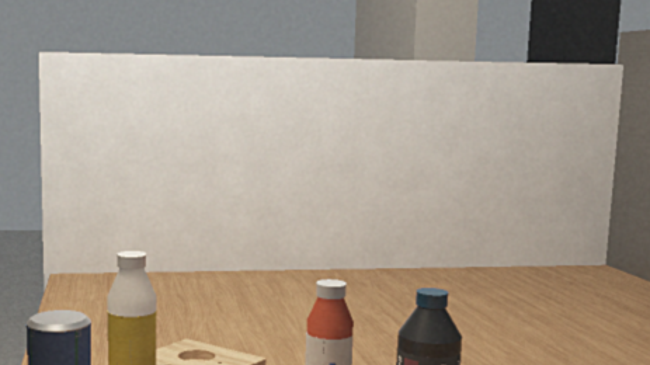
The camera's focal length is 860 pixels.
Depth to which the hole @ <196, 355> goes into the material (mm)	12
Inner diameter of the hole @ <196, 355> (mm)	44
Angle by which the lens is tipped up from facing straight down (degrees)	83
